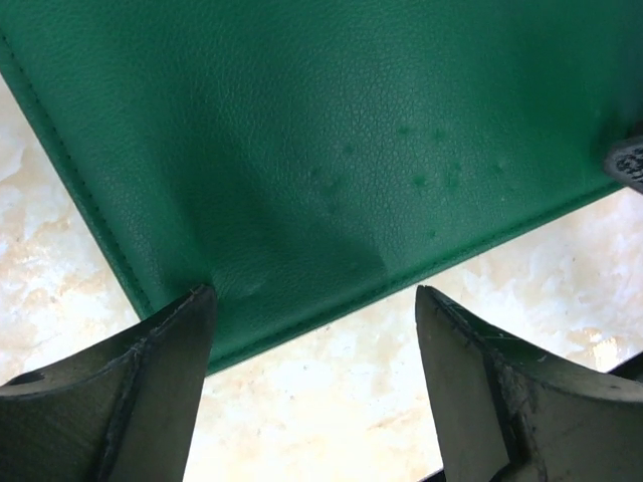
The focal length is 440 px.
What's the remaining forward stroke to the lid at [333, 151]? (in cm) 3.2
